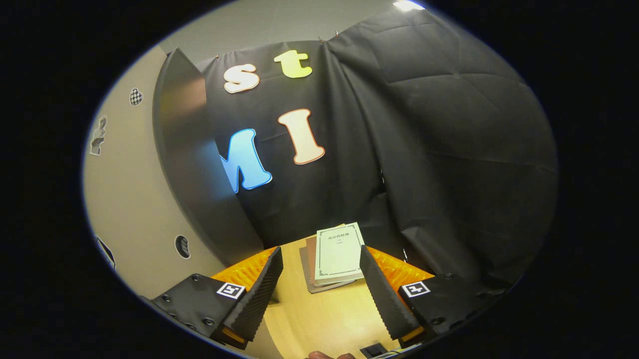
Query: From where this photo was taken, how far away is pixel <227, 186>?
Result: ~48.9 centimetres
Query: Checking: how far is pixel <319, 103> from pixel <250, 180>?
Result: ~58.3 centimetres
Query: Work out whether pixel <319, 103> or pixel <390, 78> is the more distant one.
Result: pixel <319, 103>
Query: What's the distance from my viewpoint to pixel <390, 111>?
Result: ~59.3 centimetres
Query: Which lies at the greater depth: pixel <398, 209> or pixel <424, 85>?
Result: pixel <398, 209>
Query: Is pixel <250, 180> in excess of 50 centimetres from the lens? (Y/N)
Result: Y
